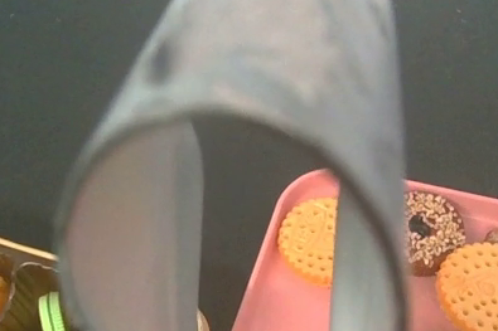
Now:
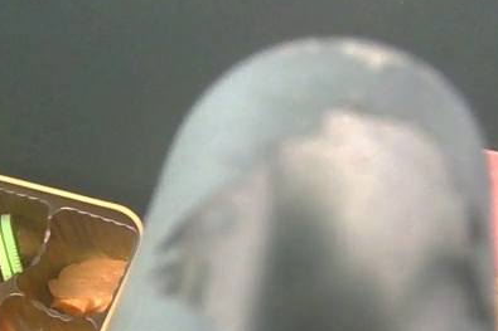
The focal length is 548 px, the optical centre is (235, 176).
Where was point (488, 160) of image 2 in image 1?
out of view
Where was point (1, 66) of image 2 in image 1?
[47, 116]
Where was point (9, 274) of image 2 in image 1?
out of view
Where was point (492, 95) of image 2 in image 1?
out of view
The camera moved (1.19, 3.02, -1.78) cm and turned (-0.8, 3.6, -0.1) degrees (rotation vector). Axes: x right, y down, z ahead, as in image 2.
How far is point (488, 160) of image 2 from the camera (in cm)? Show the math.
Match in image 1: out of view, so can't triangulate
Estimated depth ~ 30.3 cm
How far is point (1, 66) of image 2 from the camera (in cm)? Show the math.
Match in image 1: (47, 116)
Lens distortion: small
With the camera's turn undone = (47, 116) rotated by (0.8, -3.6, 0.1) degrees = (7, 106)
Disparity in y = 106 - 66 = 40 px
Pixels from centre = 106 - 176 = -70 px
Depth = (focal length * move down - pixels from centre * move ahead) / disparity = (548 * 3.02 - (-70) * (-1.78)) / 40 = (1654.96 - 124.6) / 40 = 1530.36 / 40 = 38.3 cm
